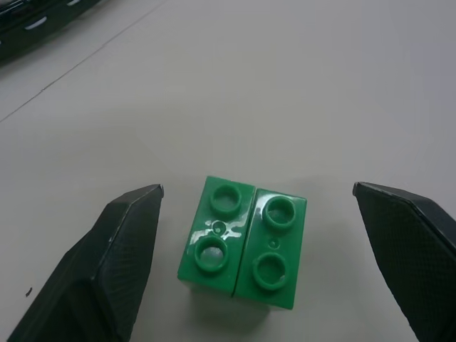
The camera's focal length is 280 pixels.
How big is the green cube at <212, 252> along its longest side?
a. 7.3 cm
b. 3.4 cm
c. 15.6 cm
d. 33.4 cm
b.
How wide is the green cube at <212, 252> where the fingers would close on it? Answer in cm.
1.7 cm
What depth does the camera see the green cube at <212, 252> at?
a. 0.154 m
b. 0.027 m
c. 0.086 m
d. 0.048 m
c.
